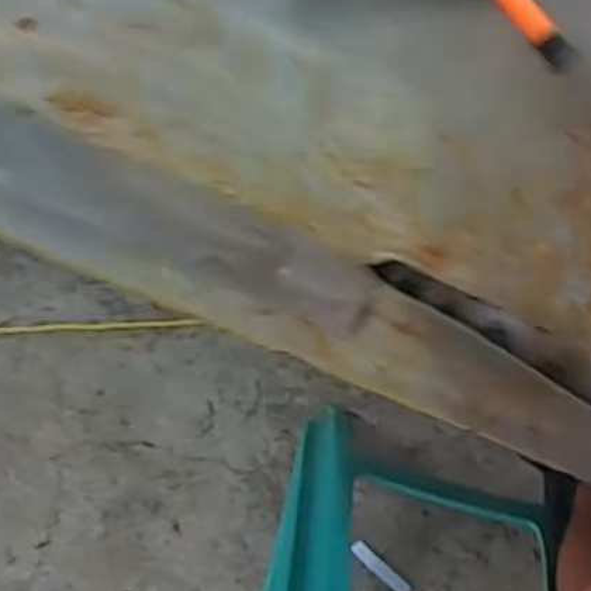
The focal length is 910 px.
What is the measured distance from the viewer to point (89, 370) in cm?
127.2

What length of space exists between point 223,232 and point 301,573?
50.9 centimetres

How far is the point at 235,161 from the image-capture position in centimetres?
44.7

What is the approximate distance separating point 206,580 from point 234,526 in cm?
10.1

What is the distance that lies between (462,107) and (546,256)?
3.29 inches

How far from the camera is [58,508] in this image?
1.328 m

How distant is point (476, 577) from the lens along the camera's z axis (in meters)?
1.240

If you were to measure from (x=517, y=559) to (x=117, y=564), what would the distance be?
0.563 meters

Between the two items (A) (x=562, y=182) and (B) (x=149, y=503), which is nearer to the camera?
(A) (x=562, y=182)

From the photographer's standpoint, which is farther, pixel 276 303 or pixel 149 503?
pixel 149 503

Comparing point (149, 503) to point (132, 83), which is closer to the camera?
point (132, 83)

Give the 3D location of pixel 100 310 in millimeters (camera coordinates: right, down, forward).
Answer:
(-250, 21, 1254)

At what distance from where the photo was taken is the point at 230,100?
44.5 centimetres

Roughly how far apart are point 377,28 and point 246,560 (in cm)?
97.0

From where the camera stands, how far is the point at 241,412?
1.261 m

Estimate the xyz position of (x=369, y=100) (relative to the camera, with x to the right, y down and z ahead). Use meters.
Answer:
(0.036, -0.092, 0.433)

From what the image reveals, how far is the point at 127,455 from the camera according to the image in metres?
1.265

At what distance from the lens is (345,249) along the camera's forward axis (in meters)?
0.441

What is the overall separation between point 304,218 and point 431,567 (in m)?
0.933

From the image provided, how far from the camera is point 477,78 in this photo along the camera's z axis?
1.382 feet

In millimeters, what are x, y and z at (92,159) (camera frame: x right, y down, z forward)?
(-92, -63, 449)
